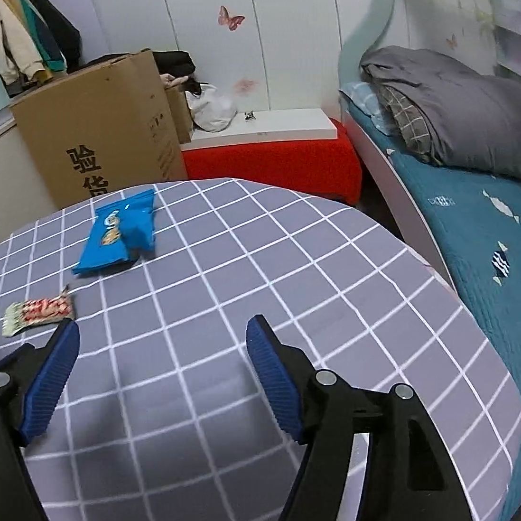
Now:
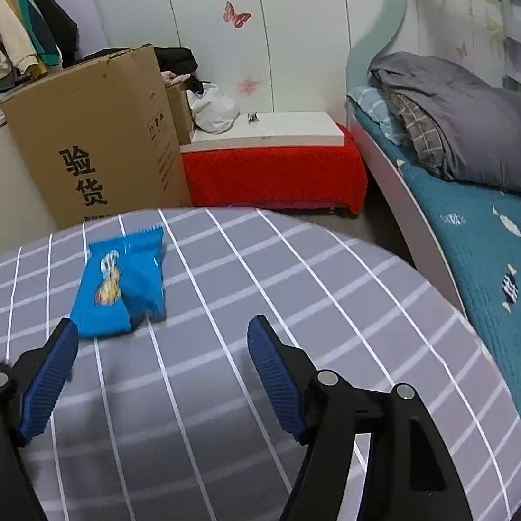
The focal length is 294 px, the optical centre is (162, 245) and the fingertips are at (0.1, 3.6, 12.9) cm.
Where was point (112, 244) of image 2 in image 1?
[114, 206]
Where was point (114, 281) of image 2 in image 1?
[115, 229]
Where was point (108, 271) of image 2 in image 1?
[111, 224]
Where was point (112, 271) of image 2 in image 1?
[114, 222]
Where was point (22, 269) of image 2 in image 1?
[38, 236]
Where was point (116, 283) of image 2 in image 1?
[117, 229]
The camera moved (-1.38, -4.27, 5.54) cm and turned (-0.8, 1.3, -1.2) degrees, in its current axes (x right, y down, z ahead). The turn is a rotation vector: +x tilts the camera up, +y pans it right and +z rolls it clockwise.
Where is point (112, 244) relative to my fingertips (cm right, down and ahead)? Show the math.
In image 1: (114, 206)
Lens distortion: small
Corrected for the turn = (114, 206) rotated by (0.8, -1.3, 1.2) degrees = (108, 201)
Parallax in y = 201 − 244 = -43 px
Pixels from centre = 201 − 245 = -44 px
Depth = (focal length × move down − pixels from centre × move ahead) / parallax = (294 × (-4.27) − (-44) × 5.54) / (-43) = (-1255.38 − (-243.76)) / (-43) = -1011.62 / (-43) = 23.5 cm
Right of the camera = (x − centre x) × depth / focal length = (112 − 162) × 23.5 / 294 = -4.0 cm
Down from the camera = (y − centre y) × depth / focal length = (244 − 245) × 23.5 / 294 = -0.1 cm
Offset = (right, down, depth) − fingertips = (-4.0, -0.1, 23.5) − (0.1, 3.6, 12.9) = (-4.1, -3.7, 10.6) cm
Would closing now pinch that exact spot? no
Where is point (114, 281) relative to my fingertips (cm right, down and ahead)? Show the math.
In image 1: (115, 229)
Lens distortion: small
Corrected for the turn = (115, 229) rotated by (0.8, -1.3, 1.2) degrees = (108, 224)
Parallax in y = 224 − 281 = -57 px
Pixels from centre = 224 − 245 = -21 px
Depth = (focal length × move down − pixels from centre × move ahead) / parallax = (294 × (-4.27) − (-21) × 5.54) / (-57) = (-1255.38 − (-116.34)) / (-57) = -1139.04 / (-57) = 20.0 cm
Right of the camera = (x − centre x) × depth / focal length = (114 − 162) × 20.0 / 294 = -3.3 cm
Down from the camera = (y − centre y) × depth / focal length = (281 − 245) × 20.0 / 294 = 2.4 cm
Offset = (right, down, depth) − fingertips = (-3.3, 2.4, 20.0) − (0.1, 3.6, 12.9) = (-3.4, -1.2, 7.1) cm
Would closing now pinch that exact spot? no
